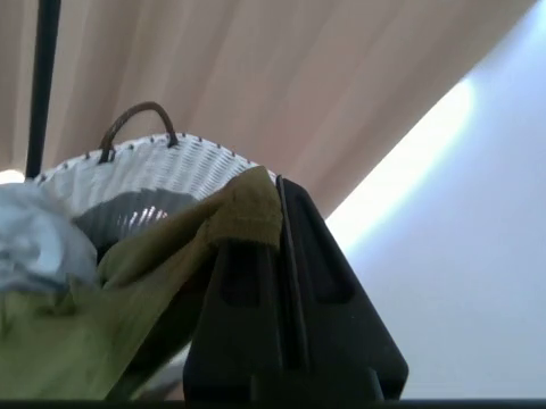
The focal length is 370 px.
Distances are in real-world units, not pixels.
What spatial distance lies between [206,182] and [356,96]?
0.38 m

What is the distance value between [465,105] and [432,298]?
1.285 feet

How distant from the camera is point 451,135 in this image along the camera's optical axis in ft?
2.58

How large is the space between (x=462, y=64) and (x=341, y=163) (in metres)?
0.33

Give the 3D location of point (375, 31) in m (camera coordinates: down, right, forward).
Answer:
(-0.326, 0.193, 0.712)

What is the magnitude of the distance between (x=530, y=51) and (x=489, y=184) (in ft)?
0.79

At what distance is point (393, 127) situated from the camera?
2.958ft

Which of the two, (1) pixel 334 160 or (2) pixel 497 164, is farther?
(1) pixel 334 160

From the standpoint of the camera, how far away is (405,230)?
0.84 meters

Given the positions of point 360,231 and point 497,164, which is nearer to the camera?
point 497,164

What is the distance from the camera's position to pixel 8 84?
2.253ft

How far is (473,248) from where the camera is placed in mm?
719

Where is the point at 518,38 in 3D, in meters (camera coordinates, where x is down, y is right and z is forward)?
(-0.303, 0.444, 0.706)

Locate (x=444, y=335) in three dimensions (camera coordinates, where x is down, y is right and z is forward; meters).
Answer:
(0.250, 0.325, 0.732)

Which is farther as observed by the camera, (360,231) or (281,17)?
(360,231)

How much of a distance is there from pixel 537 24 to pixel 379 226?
1.566 ft

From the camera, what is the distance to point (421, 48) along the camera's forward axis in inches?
29.23

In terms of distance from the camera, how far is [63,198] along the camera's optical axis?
0.49 meters

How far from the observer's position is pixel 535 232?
645 millimetres

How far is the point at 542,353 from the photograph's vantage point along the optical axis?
611 mm

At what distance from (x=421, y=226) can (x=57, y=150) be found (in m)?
0.84
